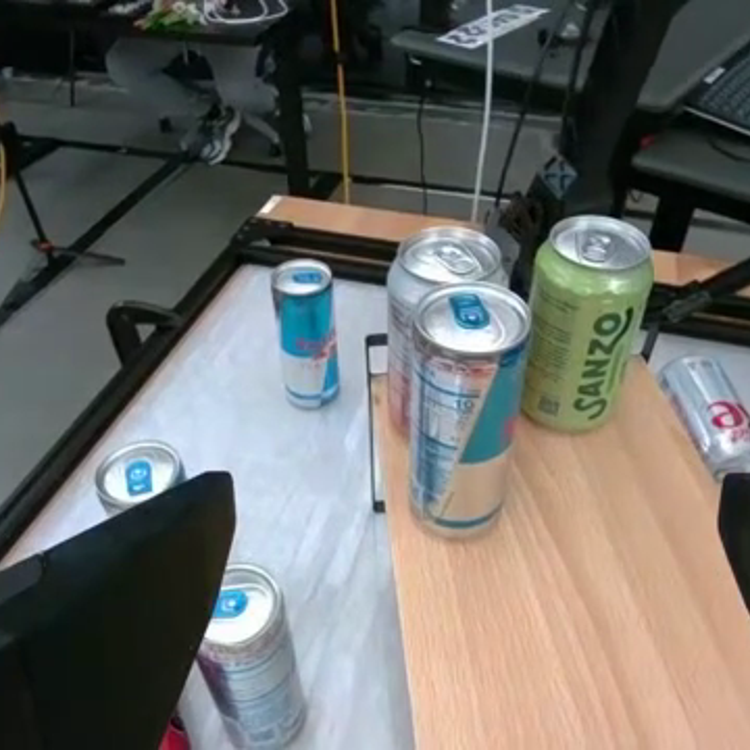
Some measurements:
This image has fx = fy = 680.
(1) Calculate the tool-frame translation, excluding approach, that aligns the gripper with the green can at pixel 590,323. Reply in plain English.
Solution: Aligning the claw with the green can at pixel 590,323 in the gripper frame takes 8.7 cm right and 4.0 cm down.
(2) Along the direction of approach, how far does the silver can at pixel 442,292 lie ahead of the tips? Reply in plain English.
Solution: Approximately 20.8 cm.
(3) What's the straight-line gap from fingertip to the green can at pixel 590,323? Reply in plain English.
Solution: It measures 27.5 cm.
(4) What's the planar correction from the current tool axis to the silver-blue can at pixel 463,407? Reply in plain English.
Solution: The gripper should go 1.3 cm right and 6.0 cm down.
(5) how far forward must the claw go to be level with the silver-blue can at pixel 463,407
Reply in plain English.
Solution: It's 18.6 cm.
